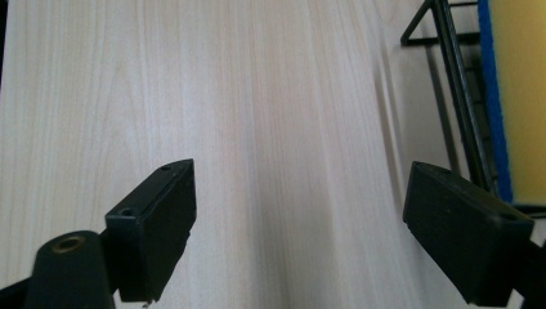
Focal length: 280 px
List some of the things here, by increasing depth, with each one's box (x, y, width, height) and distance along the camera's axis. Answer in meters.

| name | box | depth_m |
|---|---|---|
| yellow and blue sponge | [478, 0, 68, 205] | 0.118 |
| black wire rack | [400, 0, 146, 218] | 0.125 |

